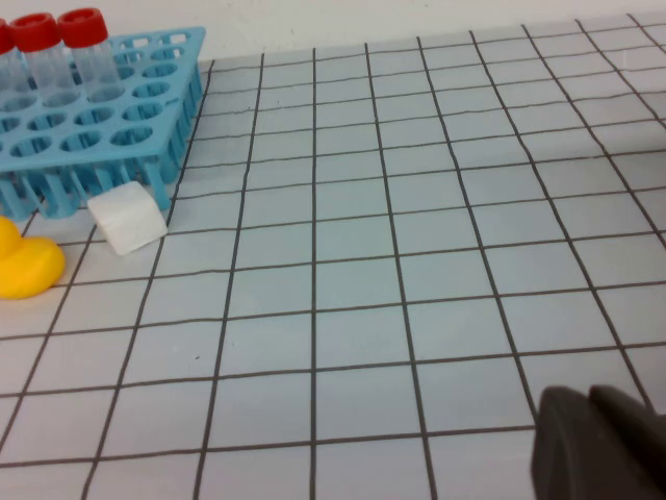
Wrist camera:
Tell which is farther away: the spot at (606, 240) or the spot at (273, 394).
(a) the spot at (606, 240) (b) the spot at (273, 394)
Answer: a
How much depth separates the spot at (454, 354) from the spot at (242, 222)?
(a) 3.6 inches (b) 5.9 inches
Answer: a
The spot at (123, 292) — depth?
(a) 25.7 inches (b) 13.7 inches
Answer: b
